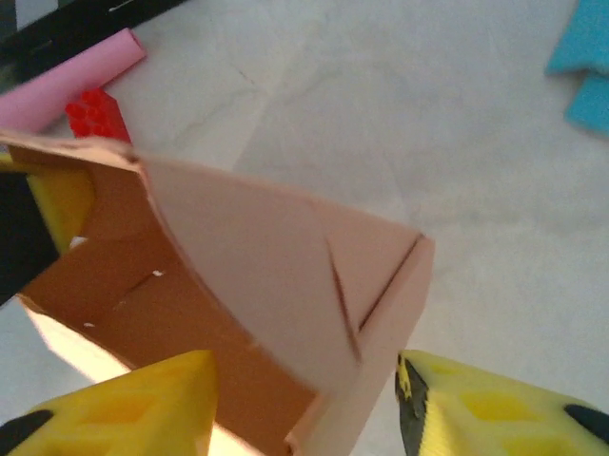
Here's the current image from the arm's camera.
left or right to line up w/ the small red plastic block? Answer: Left.
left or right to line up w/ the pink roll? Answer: Left.
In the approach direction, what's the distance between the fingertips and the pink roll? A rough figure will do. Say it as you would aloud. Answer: Two hundred twenty-two millimetres.
